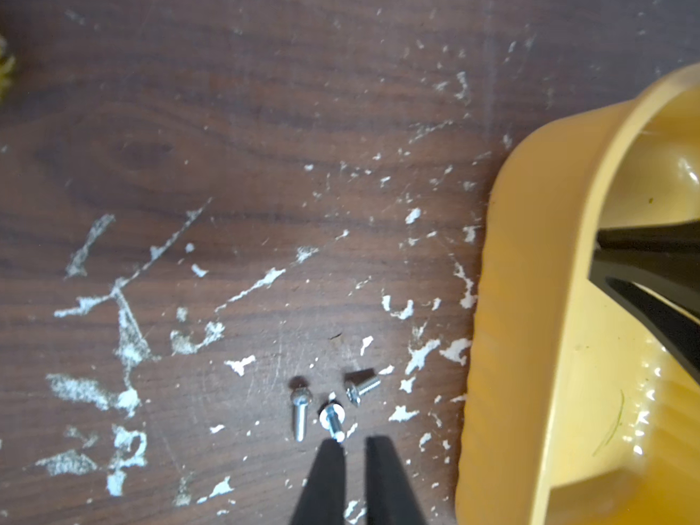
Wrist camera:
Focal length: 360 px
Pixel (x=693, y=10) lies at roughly 0.179 m from the camera.
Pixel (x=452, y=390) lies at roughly 0.189 m from the camera.
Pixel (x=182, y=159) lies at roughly 0.131 m from the camera.
